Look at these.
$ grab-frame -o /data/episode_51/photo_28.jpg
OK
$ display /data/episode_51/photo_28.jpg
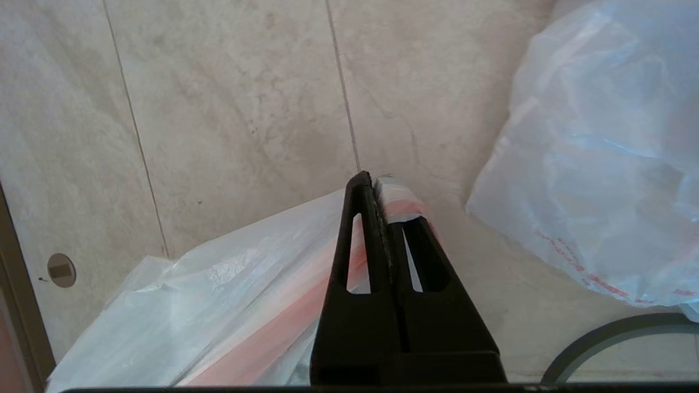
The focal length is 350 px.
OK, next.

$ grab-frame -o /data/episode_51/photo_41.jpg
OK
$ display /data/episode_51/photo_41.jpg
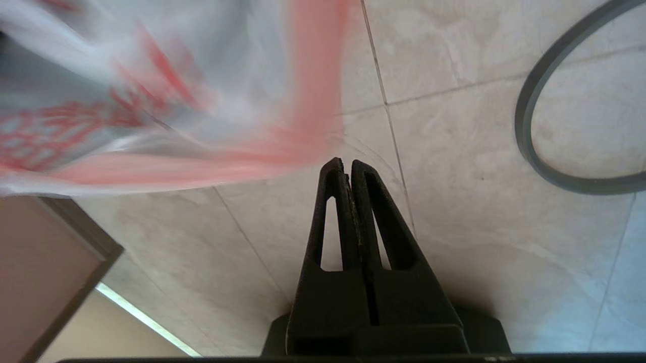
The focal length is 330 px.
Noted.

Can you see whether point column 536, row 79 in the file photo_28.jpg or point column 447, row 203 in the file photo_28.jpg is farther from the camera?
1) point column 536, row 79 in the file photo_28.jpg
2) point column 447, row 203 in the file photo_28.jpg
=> 2) point column 447, row 203 in the file photo_28.jpg
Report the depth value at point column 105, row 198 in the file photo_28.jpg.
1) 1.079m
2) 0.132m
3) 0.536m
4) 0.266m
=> 3) 0.536m
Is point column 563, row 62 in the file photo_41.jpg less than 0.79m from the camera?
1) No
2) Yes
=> 2) Yes
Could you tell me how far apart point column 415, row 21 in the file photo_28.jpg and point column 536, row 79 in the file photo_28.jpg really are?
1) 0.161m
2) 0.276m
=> 1) 0.161m
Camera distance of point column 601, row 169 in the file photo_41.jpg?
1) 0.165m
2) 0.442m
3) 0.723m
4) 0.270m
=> 2) 0.442m
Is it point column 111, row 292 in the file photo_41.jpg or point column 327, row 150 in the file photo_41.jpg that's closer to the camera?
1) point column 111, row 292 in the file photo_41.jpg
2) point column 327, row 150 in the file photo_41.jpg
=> 2) point column 327, row 150 in the file photo_41.jpg
